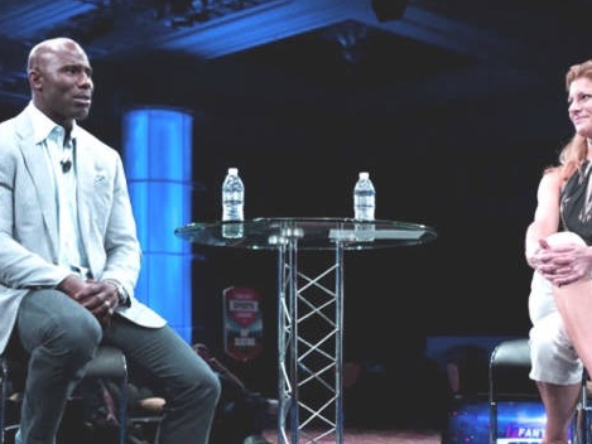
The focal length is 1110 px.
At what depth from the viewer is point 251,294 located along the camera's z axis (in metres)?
14.6

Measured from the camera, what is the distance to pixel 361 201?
328cm

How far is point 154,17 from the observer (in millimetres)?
10061

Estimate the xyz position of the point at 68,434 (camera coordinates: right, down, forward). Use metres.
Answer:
(-1.60, 1.49, 7.67)

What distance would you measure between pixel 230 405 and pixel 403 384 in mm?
5338

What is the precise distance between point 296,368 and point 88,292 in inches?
24.7

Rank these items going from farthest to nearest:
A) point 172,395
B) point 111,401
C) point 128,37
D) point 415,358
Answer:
1. point 415,358
2. point 128,37
3. point 111,401
4. point 172,395

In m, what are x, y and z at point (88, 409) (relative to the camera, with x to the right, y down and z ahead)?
(-1.50, 1.36, 7.95)

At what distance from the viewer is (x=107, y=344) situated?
277cm

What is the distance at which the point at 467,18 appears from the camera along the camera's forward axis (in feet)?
37.5

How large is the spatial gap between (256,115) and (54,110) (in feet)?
39.0

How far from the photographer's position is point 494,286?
14.3 m

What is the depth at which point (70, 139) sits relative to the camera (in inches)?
112

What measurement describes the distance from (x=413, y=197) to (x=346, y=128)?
1.49 m

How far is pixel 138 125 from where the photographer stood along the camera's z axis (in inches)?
474

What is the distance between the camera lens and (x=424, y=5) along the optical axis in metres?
10.9

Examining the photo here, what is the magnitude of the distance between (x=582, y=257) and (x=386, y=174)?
42.9 ft

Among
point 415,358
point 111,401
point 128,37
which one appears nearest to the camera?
point 111,401

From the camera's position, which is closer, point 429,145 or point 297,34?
point 297,34

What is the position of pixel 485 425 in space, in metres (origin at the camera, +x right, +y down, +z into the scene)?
(0.86, 0.93, 5.04)

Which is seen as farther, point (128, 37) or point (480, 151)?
point (480, 151)

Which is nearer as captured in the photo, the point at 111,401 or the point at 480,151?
the point at 111,401

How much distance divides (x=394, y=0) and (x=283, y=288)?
6.54m
